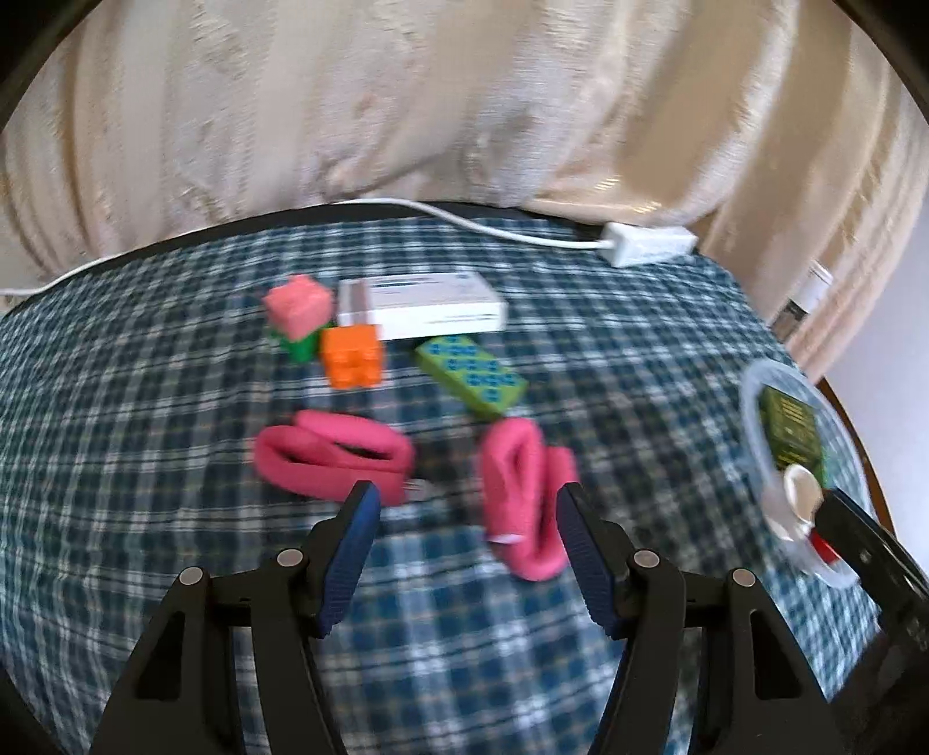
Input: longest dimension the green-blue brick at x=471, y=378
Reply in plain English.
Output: Approximately 6.6 centimetres.
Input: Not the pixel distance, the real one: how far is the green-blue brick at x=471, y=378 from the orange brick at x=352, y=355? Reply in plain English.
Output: Approximately 6.7 centimetres.
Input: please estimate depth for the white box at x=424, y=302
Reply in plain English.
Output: The white box at x=424, y=302 sits about 20.6 centimetres away.
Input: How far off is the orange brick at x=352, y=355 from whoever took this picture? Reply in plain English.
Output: It's roughly 18.1 centimetres from the lens.
